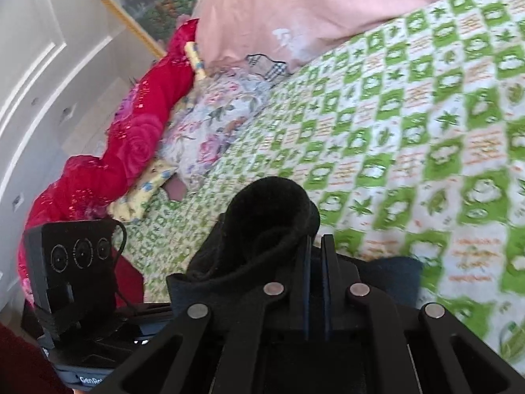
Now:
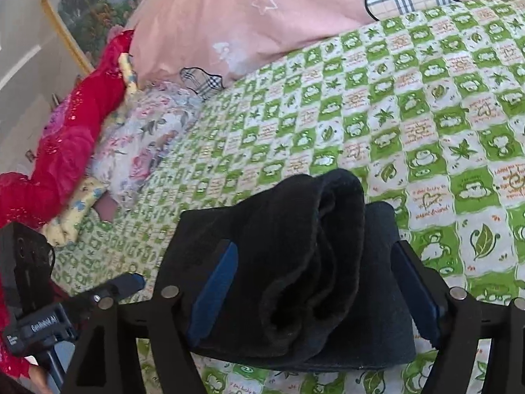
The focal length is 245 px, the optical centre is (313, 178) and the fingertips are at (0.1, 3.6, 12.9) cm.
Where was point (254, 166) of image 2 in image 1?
[304, 167]
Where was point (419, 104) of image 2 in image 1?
[491, 108]
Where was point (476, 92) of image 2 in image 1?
out of view
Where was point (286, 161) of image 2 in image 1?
[336, 166]
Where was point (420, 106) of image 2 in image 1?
[491, 111]
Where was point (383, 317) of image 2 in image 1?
out of view
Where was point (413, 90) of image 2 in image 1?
[485, 89]
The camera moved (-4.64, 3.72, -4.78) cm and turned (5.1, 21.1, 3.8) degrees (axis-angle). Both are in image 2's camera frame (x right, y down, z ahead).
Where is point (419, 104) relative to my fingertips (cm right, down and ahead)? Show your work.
Match in image 1: (491, 108)
Lens distortion: too large to triangulate
Estimated depth ≈ 26.7 cm
Right of the camera ≈ 12.9 cm
Down from the camera ≈ -9.1 cm
From the fingertips = (right, down, depth) - fingertips = (12.9, -9.1, 26.7) - (0.1, 3.6, 12.9) = (12.8, -12.7, 13.8) cm
Would closing now pinch that exact spot? no
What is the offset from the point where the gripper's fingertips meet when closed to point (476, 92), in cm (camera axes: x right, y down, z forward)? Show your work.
Match in image 1: out of view, so can't triangulate
Estimated depth ≈ 22.1 cm
Right of the camera ≈ 18.7 cm
Down from the camera ≈ -9.9 cm
From the fingertips = (right, down, depth) - fingertips = (18.7, -9.9, 22.1) - (0.1, 3.6, 12.9) = (18.6, -13.5, 9.2) cm
Would closing now pinch that exact spot? no
